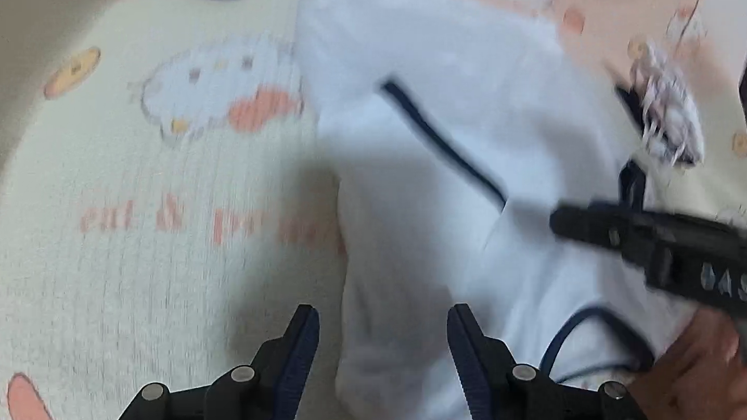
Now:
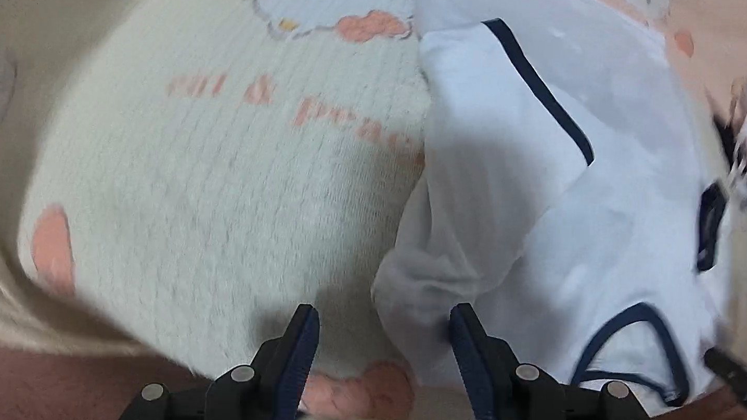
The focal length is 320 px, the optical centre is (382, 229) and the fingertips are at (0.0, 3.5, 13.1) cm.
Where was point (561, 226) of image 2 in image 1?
[491, 273]
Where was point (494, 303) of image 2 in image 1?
[443, 373]
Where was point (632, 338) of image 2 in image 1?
[582, 337]
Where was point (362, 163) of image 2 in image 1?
[289, 271]
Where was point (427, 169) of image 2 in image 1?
[352, 263]
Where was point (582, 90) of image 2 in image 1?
[483, 118]
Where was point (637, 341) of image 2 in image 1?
[588, 338]
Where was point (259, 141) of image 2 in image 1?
[186, 271]
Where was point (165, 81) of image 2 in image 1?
[76, 220]
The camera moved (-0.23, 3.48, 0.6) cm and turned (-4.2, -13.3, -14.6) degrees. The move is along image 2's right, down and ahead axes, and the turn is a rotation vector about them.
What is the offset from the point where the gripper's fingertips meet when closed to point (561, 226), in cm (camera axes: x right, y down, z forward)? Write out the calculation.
Same point in image 1: (491, 273)
Lens distortion: significant, but it mostly cancels in the depth
Without the rotation = (491, 273) rotated by (4.2, 13.3, 14.6) degrees = (566, 292)
Shift in y = 292 - 226 = 66 px
Pixels from centre = 292 - 229 = 63 px
Depth = (focal length * move down - pixels from centre * move ahead) / shift = (320 * 3.48 - 63 * 0.6) / 66 = (1113.6 - 37.8) / 66 = 1075.8 / 66 = 16.3 cm
Right of the camera ≈ 10.3 cm
Down from the camera ≈ -0.2 cm
Offset = (right, down, depth) - fingertips = (10.3, -0.2, 16.3) - (0.0, 3.5, 13.1) = (10.3, -3.7, 3.2) cm
If I closed now, would that point be between the fingertips? no
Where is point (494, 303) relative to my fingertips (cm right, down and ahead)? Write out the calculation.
Same point in image 1: (443, 373)
Lens distortion: too large to triangulate
Estimated depth ≈ 14.2 cm
Right of the camera ≈ 5.3 cm
Down from the camera ≈ 3.5 cm
Offset = (right, down, depth) - fingertips = (5.3, 3.5, 14.2) - (0.0, 3.5, 13.1) = (5.3, 0.0, 1.1) cm
If I closed now, would that point be between the fingertips? no
